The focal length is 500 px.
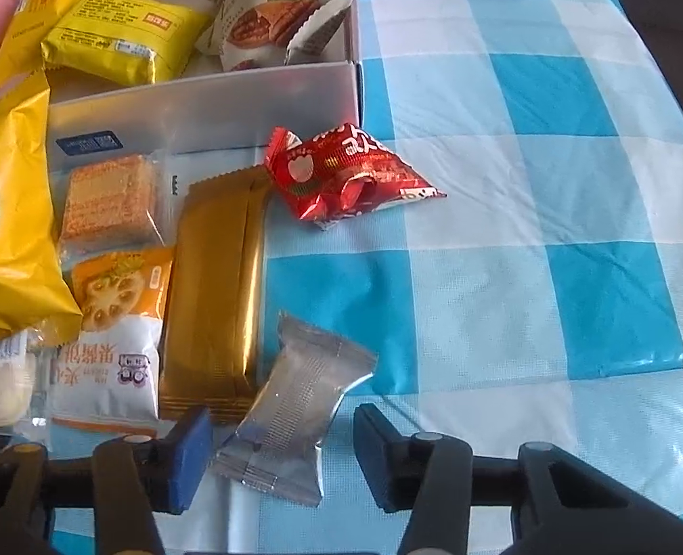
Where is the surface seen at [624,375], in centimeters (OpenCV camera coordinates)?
(10.7, 3.5, 16.5)

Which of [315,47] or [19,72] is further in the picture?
[19,72]

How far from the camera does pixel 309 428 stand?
0.462ft

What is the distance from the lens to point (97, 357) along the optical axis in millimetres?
169

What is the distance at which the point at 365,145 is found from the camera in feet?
0.566

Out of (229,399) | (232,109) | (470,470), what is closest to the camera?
(470,470)

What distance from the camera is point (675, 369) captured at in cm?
16.4

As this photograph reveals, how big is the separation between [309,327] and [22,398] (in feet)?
0.371

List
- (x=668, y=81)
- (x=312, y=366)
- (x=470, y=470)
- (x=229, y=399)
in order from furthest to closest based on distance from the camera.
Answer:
1. (x=668, y=81)
2. (x=229, y=399)
3. (x=312, y=366)
4. (x=470, y=470)

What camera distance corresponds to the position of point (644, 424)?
0.515ft

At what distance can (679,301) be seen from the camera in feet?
0.575

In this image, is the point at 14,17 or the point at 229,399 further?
the point at 14,17

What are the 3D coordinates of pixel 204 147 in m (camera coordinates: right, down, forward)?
(-0.061, -0.060, 0.218)

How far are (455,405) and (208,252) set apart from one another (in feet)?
0.348

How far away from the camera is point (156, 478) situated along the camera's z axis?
88 mm

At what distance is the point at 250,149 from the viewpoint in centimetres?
22.0

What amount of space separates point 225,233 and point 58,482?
0.126 metres

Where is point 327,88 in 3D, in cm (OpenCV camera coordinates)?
(-0.4, -7.4, 18.8)

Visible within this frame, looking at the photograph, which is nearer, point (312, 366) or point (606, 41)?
point (312, 366)

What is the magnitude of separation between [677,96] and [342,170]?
0.214m

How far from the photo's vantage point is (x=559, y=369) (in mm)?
169

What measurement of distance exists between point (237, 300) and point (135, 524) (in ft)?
0.391

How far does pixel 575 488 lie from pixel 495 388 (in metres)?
0.091
